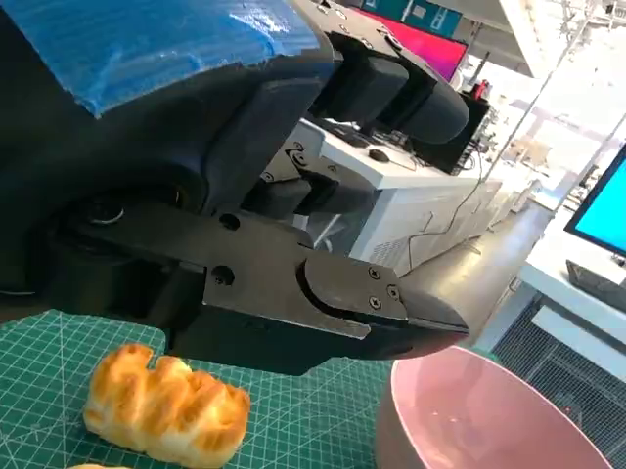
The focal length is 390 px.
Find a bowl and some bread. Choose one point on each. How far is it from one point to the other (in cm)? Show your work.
Bowl: at (455, 410), depth ≈ 36.9 cm
Bread: at (170, 412), depth ≈ 25.7 cm
Difference in the image plane ≈ 24.0 cm
Depth difference = 36.9 - 25.7 = 11.2 cm
Distance = √(difference in the image plane² + depth difference²) = √(24.0² + 11.2²) = 26.5 cm
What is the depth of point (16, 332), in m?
0.29
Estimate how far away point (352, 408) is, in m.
0.37
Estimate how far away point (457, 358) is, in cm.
35.8
